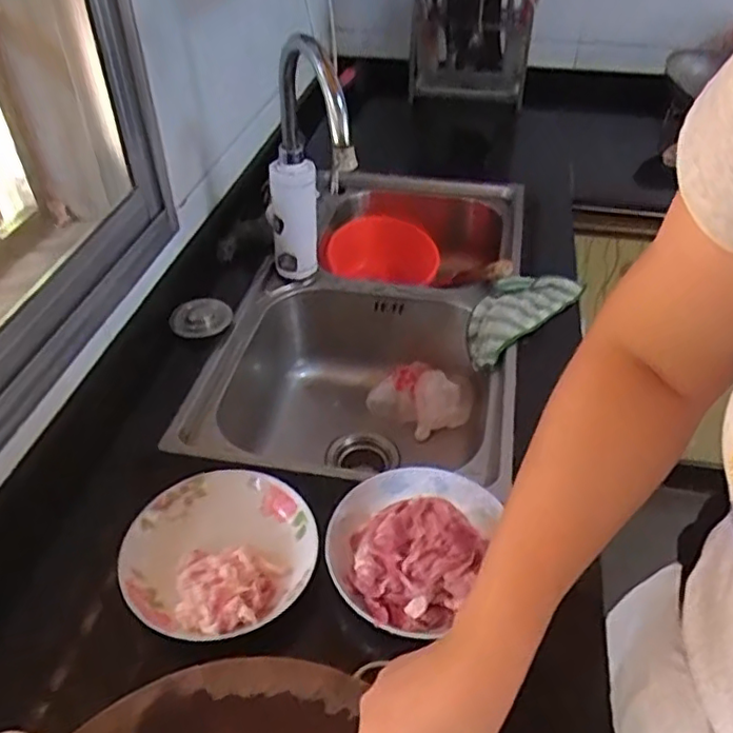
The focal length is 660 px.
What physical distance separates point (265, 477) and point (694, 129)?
1.592ft

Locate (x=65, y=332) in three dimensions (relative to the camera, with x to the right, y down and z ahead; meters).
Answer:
(-0.321, -0.037, 0.706)

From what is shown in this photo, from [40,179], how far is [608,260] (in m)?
0.965

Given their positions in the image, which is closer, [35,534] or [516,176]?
[35,534]

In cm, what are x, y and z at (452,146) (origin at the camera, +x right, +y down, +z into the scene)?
(19.3, -49.4, 149.0)

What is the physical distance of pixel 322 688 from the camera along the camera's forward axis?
504 mm

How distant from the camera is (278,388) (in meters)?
1.044

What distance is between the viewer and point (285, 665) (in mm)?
516

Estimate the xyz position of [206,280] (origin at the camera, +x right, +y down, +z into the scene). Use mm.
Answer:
(-235, -127, 977)

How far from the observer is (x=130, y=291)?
820 millimetres

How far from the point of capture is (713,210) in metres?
0.297

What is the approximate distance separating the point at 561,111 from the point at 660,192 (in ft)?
0.933

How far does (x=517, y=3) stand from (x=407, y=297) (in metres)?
0.774

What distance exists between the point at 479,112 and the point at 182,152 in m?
0.802

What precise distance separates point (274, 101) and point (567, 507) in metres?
1.102

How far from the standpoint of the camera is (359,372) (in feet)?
3.498

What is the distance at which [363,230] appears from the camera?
1216 mm

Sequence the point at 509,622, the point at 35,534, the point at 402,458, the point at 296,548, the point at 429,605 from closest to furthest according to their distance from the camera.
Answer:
the point at 509,622 → the point at 429,605 → the point at 296,548 → the point at 35,534 → the point at 402,458

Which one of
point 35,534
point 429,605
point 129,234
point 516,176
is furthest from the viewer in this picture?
point 516,176

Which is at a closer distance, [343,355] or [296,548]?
[296,548]

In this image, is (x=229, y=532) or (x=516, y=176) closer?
(x=229, y=532)

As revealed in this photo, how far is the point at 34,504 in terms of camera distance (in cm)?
68.6

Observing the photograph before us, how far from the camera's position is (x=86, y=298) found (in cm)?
73.6
